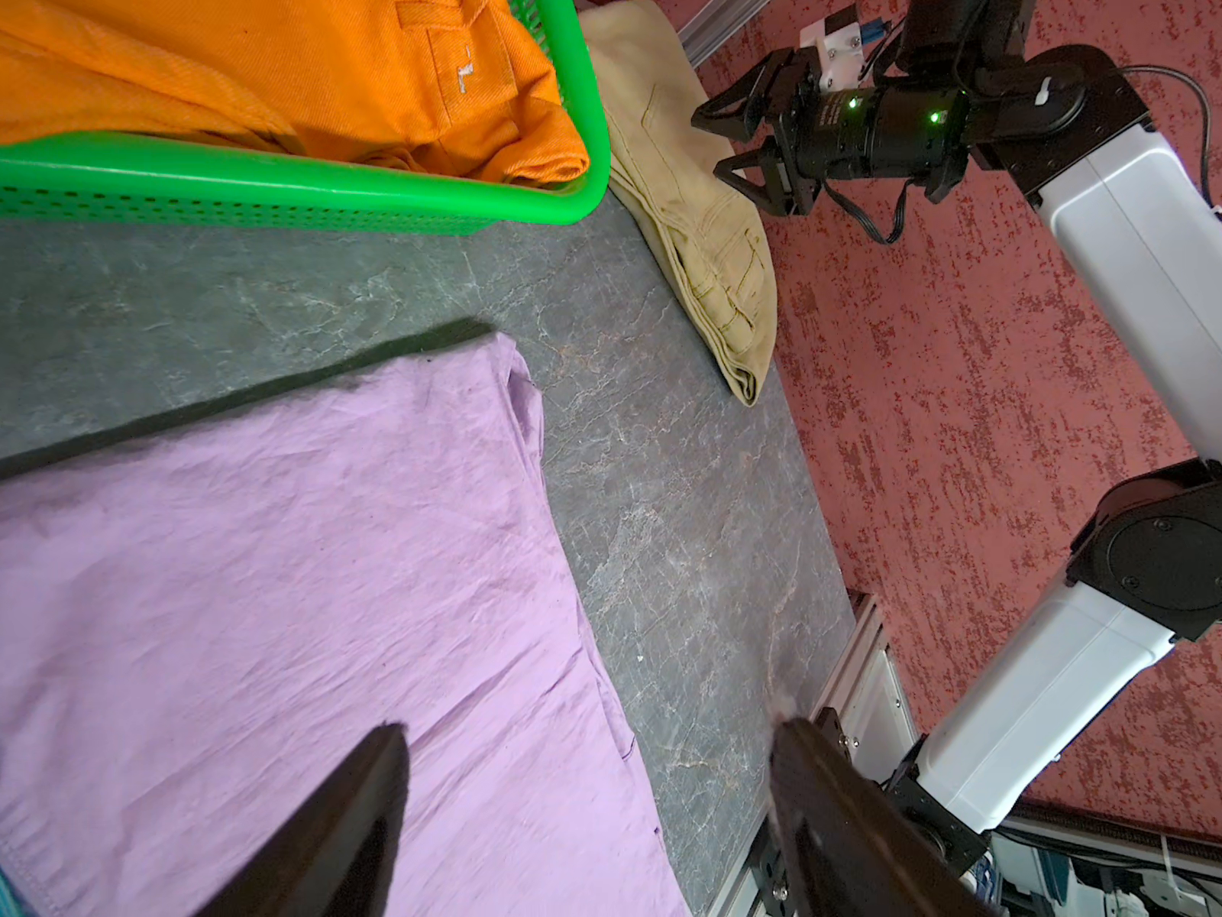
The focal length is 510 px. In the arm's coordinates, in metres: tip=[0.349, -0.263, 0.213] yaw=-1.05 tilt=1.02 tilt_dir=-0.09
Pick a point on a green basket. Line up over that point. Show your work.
Green basket: at (73, 176)
Going straight down, the gripper lands at: (304, 678)
Error right in the image ≈ -0.100 m
Error up in the image ≈ 0.132 m
Image right, in the arm's axes = (cos(yaw), sin(yaw)) = (cos(-1.05), sin(-1.05)) = (0.498, -0.867)
Image up, in the arm's axes = (-sin(yaw), cos(yaw)) = (0.867, 0.498)
Move = error right × image right + error up × image up = -0.100 × (0.498, -0.867) + 0.132 × (0.867, 0.498) = (0.065, 0.152) m
New position = tip + move = (0.349, -0.263) + (0.065, 0.152) = (0.414, -0.111) m
Length of the move = √(0.065² + 0.152²) = 0.165 m
Already lined up (within 0.02 m)? 0.165 ≥ 0.02, so no
